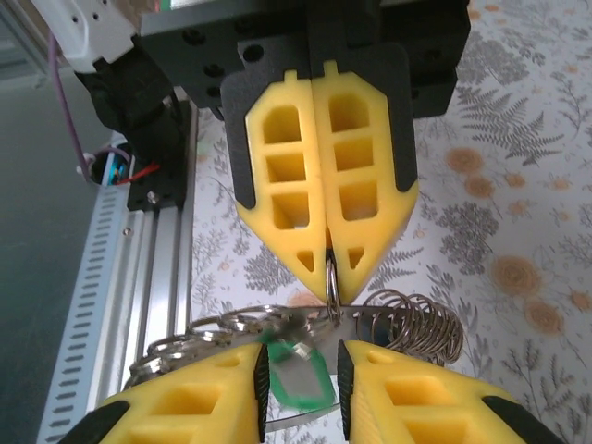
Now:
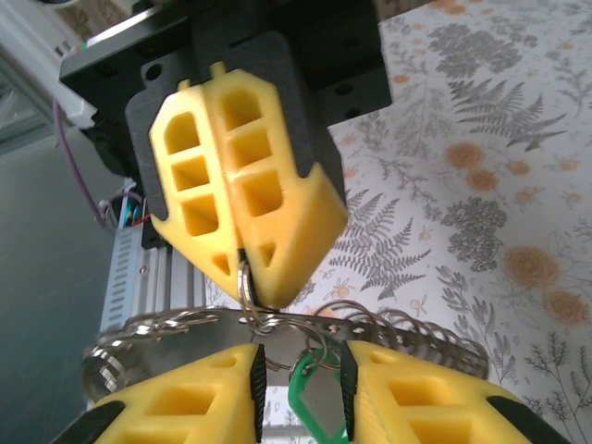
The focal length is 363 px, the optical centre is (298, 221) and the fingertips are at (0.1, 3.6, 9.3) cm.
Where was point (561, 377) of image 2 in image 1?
[532, 381]
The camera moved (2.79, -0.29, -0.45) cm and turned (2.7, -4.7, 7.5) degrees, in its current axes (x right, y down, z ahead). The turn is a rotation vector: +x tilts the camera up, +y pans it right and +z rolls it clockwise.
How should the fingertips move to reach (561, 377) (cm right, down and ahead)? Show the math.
In image 1: (532, 381)
Lens distortion: small
Corrected for the turn = (532, 381) rotated by (-2.7, 4.7, -7.5) degrees = (604, 376)
Parallax in x = 604 - 561 = 43 px
Pixels from centre = 604 - 298 = 306 px
Depth = (focal length · move right - pixels from centre · move ahead) / parallax = (363 · 2.79 - 306 · (-0.45)) / 43 = (1012.77 - (-137.7)) / 43 = 1150.47 / 43 = 26.8 cm
Right of the camera ≈ 19.8 cm
Down from the camera ≈ 11.7 cm
From the fingertips = (right, down, depth) - fingertips = (19.8, 11.7, 26.8) - (0.1, 3.6, 9.3) = (19.7, 8.1, 17.5) cm
Is that point where the fingertips would close? no
